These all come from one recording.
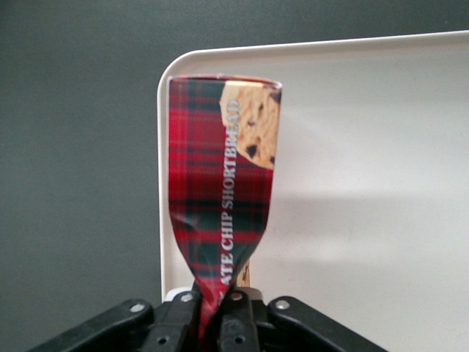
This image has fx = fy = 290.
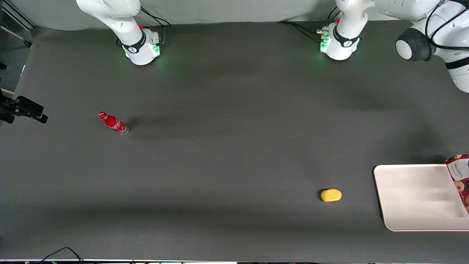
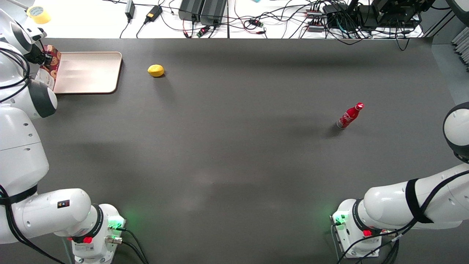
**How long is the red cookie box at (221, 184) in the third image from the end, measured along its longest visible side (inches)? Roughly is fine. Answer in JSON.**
{"estimate_in": 3}

